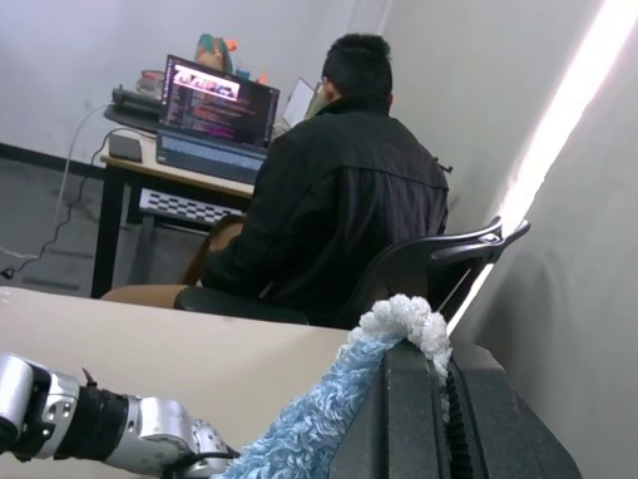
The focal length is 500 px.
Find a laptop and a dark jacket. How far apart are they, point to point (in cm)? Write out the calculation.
Laptop: pixel (217, 115), depth ≈ 135.8 cm
Dark jacket: pixel (349, 184), depth ≈ 93.3 cm
Gap across the image ≈ 48.2 cm
Depth gap = 135.8 - 93.3 = 42.5 cm
Straight-line distance = √(gap across the image² + depth gap²) = √(48.2² + 42.5²) = 64.3 cm
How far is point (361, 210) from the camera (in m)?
0.950
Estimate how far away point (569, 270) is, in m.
1.040
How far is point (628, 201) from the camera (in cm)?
93.8
